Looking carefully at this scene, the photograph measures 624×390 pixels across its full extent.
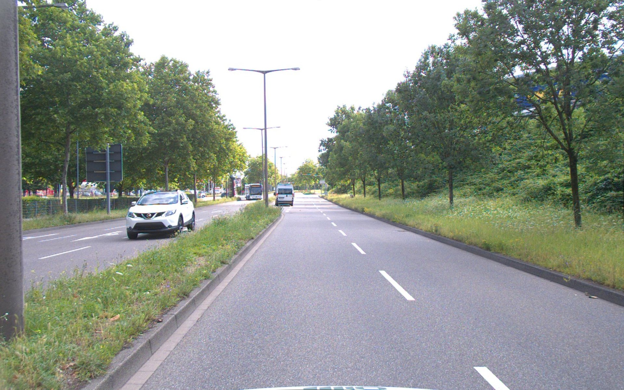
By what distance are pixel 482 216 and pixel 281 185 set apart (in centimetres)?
4157

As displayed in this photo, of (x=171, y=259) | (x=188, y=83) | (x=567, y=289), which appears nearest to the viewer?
(x=567, y=289)

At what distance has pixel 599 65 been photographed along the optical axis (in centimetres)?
1478

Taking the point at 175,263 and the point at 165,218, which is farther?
the point at 165,218

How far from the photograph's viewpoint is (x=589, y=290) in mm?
8539

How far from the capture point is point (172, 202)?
66.1 feet

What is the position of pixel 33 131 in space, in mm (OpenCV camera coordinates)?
(-17128, -3485, 31689)

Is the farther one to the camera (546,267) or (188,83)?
(188,83)

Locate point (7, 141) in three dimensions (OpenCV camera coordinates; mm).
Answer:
(-18506, -2866, 31340)

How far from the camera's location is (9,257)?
1379 cm

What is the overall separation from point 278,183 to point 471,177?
2924cm

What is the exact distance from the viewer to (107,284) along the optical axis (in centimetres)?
593

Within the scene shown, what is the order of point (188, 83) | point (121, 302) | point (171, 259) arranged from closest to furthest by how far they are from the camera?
point (121, 302), point (171, 259), point (188, 83)

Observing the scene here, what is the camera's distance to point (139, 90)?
31.2 metres

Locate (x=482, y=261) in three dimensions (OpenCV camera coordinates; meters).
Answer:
(3.89, 1.55, 12.31)

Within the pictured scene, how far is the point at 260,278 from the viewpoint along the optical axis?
956cm

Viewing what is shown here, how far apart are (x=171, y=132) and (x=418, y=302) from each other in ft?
155

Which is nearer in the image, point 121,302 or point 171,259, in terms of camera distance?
point 121,302

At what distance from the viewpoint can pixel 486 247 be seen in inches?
542

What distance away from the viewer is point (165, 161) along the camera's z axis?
61.8m

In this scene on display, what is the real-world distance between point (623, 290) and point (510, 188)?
73.9 feet

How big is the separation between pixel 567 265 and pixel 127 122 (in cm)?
2855

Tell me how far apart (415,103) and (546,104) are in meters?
12.8
